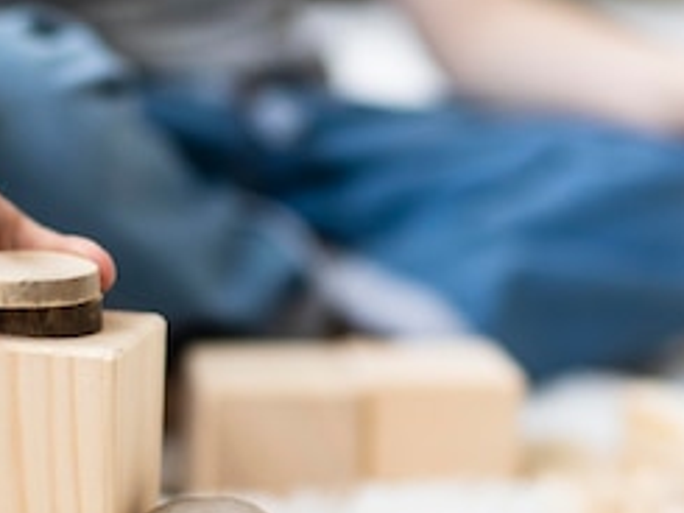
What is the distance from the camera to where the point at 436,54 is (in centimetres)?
109

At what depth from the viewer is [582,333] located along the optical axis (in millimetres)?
930

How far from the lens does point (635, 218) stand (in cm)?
93

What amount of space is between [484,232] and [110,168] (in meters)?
0.20

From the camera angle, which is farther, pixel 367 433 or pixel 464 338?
pixel 464 338

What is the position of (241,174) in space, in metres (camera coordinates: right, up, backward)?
(-0.05, 0.04, -0.97)

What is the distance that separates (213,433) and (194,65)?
0.98ft

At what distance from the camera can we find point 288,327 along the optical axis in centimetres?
92

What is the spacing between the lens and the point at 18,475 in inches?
19.1

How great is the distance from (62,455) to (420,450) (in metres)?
0.30

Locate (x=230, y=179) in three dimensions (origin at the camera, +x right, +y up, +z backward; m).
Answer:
(-0.06, 0.04, -0.97)

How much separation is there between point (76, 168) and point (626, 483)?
27 cm

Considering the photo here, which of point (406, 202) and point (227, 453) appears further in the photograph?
point (406, 202)

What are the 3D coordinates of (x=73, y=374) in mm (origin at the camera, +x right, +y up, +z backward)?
(-67, -30, -480)

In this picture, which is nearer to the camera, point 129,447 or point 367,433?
point 129,447

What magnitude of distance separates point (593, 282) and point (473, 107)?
0.20 m

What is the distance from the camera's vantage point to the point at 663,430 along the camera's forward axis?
771 millimetres

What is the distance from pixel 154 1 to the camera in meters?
0.99

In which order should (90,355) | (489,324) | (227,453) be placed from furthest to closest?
1. (489,324)
2. (227,453)
3. (90,355)

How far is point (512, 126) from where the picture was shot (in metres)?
0.99

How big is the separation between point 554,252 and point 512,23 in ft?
0.64

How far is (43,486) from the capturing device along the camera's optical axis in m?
0.49

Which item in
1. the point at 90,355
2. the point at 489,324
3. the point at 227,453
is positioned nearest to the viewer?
the point at 90,355
